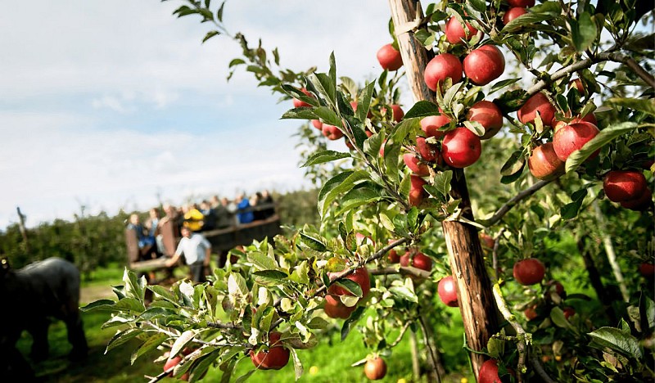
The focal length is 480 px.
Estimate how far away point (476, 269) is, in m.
0.899
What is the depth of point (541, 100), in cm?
81.0
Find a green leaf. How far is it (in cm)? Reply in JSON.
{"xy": [598, 143], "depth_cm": 61.7}
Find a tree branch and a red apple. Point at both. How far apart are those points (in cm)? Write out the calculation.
Tree branch: at (513, 203), depth ~ 97.4 cm
Red apple: at (573, 138), depth ~ 73.1 cm
Offset in the image plane ~ 10.4 cm
Depth offset = 97.4 - 73.1 = 24.3 cm
Distance = sqrt(offset in the image plane**2 + depth offset**2) = sqrt(10.4**2 + 24.3**2) = 26.4 cm
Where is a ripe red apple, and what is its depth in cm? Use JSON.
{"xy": [484, 65], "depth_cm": 79.3}
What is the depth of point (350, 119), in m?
0.791
